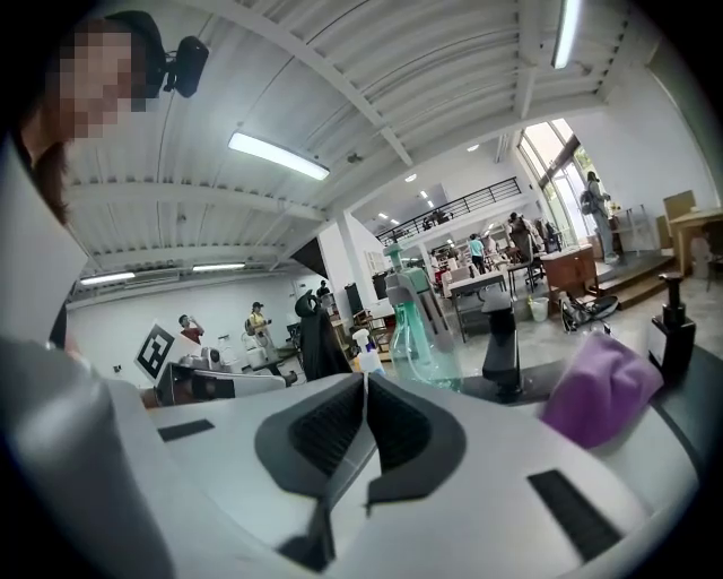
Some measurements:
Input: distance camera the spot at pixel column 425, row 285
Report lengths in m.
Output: ~0.21 metres.
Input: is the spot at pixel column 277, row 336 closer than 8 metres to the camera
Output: Yes.
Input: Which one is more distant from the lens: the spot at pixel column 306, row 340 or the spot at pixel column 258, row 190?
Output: The spot at pixel column 258, row 190.
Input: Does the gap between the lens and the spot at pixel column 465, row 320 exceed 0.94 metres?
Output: Yes.
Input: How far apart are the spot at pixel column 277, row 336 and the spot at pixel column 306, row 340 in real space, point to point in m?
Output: ~4.13 metres.
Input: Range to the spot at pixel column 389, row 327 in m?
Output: ~2.78 metres.
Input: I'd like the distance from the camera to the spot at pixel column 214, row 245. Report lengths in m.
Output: ~2.75 metres.
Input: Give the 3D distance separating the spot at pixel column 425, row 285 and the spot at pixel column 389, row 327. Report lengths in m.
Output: ~2.67 metres.
